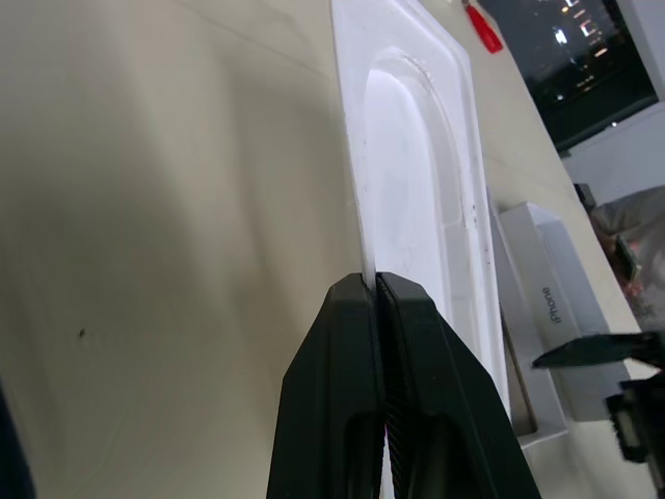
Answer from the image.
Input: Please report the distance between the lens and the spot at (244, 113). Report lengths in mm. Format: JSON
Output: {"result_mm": 191}
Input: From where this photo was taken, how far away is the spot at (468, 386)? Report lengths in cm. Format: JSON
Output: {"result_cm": 6.3}
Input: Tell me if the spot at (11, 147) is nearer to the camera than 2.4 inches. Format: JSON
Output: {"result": false}
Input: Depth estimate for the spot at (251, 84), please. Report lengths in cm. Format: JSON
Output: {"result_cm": 20.4}
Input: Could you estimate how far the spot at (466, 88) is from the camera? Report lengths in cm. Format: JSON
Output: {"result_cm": 18.8}
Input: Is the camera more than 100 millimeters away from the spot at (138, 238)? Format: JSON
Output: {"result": true}
